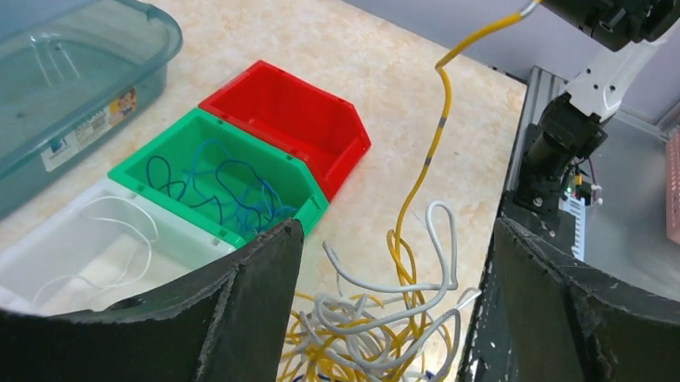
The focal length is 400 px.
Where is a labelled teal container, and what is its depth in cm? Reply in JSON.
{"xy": [87, 43], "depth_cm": 56.1}
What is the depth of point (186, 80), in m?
0.576
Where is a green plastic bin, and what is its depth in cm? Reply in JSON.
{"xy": [194, 170], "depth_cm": 45.7}
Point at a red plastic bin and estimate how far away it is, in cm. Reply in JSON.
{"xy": [276, 106], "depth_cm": 55.4}
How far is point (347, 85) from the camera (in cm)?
66.6
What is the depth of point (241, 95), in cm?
50.7
